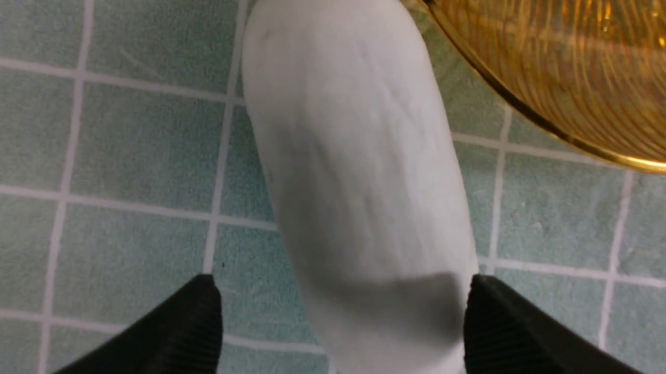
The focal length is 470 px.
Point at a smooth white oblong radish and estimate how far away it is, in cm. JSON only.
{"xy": [354, 171], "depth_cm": 11.0}
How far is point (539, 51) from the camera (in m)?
0.156
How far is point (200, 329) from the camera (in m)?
0.102
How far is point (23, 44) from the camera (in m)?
0.150
